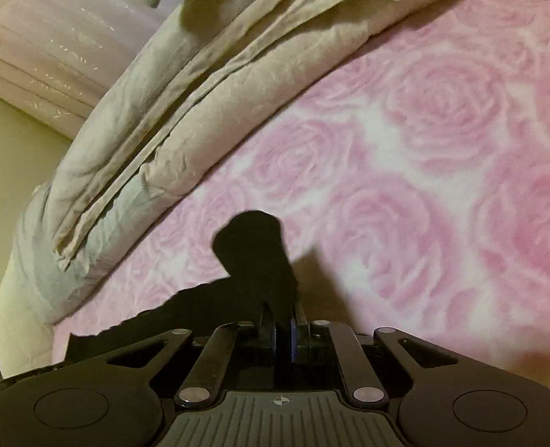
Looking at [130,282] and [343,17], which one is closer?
[343,17]

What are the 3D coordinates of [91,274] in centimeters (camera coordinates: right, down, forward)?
(-34.1, 9.0, 46.3)

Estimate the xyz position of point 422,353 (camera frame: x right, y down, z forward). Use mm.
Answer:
(43, 38, 73)

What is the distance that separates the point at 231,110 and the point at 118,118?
168mm

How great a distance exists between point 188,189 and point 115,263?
0.687ft

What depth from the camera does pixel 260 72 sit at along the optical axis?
0.317 m

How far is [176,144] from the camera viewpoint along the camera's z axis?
36.7 centimetres

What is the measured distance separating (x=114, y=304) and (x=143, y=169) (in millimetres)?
234

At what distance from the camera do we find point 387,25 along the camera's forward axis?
27.0 centimetres

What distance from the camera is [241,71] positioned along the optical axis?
31.8 cm

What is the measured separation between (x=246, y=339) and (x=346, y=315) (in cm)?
13.5

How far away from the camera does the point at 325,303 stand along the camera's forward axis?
0.735 ft

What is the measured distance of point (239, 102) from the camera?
34.0 centimetres

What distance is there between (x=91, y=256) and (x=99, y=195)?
11.6 centimetres

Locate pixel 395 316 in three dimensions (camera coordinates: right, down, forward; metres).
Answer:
(0.082, 0.063, 0.183)

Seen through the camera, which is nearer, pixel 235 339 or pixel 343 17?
pixel 235 339

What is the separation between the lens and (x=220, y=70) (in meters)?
0.322

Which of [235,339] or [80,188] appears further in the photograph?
[80,188]

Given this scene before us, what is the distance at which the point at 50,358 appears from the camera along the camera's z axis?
2.182ft

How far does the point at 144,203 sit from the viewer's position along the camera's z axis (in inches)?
16.19

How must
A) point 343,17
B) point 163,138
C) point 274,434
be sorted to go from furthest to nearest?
point 163,138 > point 343,17 > point 274,434

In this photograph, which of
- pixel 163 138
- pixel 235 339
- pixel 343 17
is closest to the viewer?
pixel 235 339

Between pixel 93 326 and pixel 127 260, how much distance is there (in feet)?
0.560
